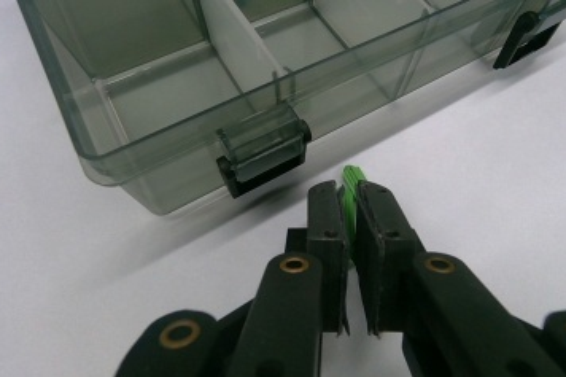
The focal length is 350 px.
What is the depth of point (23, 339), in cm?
9.6
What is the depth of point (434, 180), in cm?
12.2
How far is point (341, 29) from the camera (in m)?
0.141
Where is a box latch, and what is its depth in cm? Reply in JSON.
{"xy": [263, 143], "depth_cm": 9.0}
